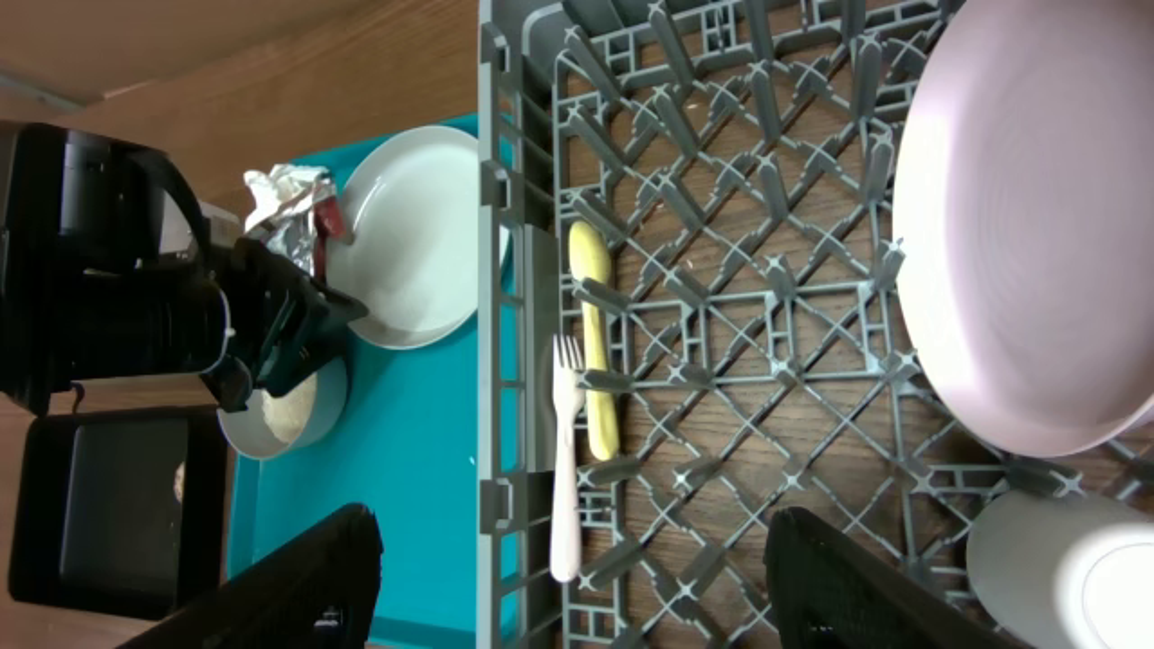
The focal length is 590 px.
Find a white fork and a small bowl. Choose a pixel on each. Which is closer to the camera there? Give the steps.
White fork: pixel (567, 352), depth: about 39.3 cm
Small bowl: pixel (249, 435), depth: about 49.7 cm
Depths: 39.3 < 49.7
Closer to the camera: white fork
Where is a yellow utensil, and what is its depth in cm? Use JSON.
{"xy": [590, 264], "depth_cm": 38.8}
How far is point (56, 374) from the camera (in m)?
0.283
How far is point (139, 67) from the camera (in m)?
0.705
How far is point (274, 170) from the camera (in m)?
0.515
